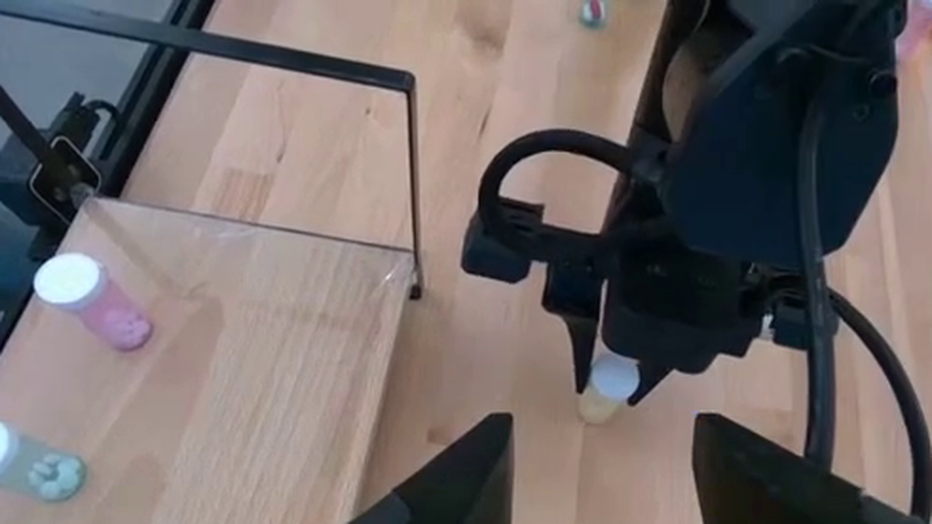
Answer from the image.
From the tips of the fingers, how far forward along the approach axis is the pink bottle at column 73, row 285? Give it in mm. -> 169mm
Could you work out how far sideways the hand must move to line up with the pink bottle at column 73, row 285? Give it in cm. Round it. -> 22cm to the left
